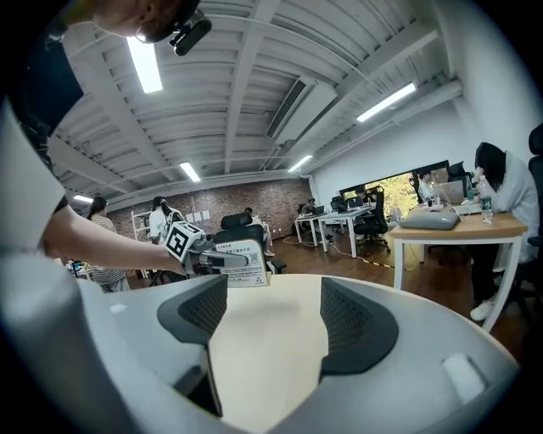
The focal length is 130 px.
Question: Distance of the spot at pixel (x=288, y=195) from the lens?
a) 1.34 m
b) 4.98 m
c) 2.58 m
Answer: b

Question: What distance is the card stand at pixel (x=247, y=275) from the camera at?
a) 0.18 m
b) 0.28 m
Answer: b

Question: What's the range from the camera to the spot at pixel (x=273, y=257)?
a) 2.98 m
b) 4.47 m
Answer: a

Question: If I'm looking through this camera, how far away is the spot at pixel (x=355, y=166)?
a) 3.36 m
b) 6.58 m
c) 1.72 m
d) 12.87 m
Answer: a

